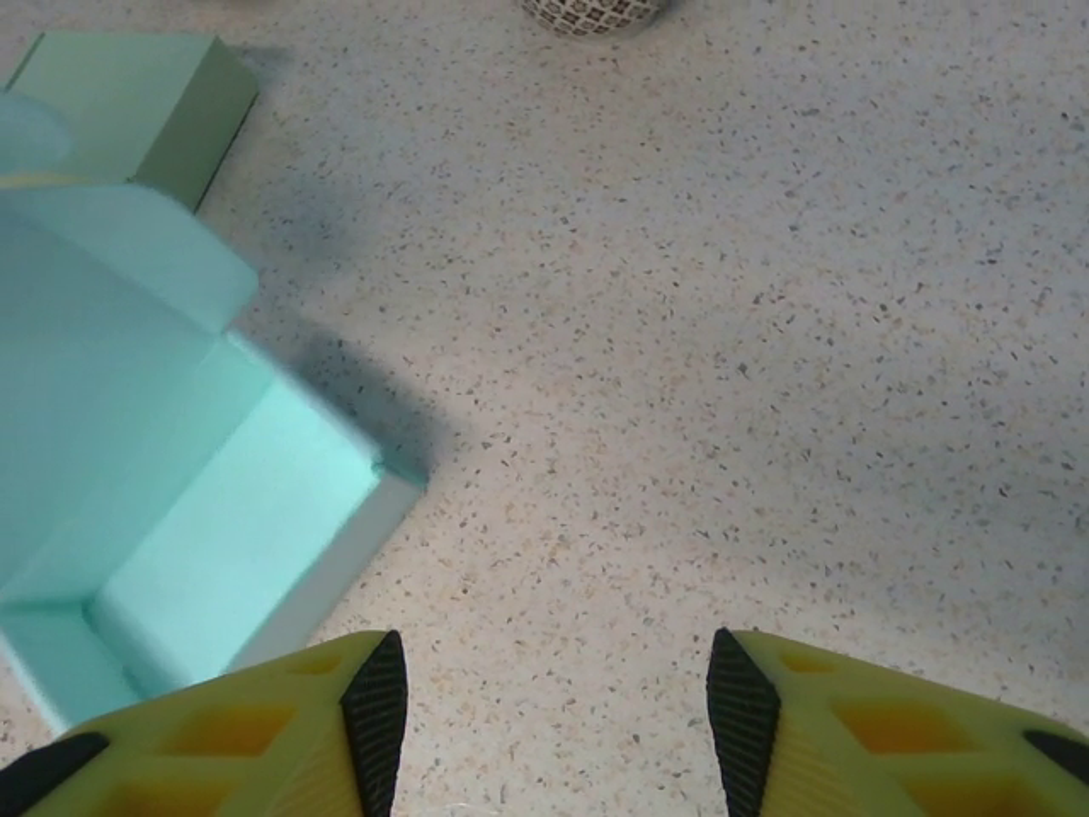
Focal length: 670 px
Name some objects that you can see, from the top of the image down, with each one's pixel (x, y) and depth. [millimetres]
1. closed green box: [159, 111], 361 mm
2. open mint green box: [177, 508], 313 mm

